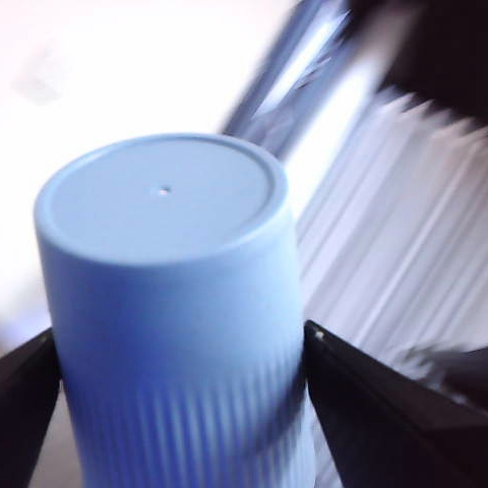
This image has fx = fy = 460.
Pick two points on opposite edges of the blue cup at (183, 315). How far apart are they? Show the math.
True size: about 5.7 cm
Edge pixels: (52, 327), (301, 305)
Size in the image = sqrt((301 - 52)^2 + (327 - 305)^2) = 250 px
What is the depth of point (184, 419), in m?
0.096
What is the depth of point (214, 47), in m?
1.076
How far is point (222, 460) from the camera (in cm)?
10.1
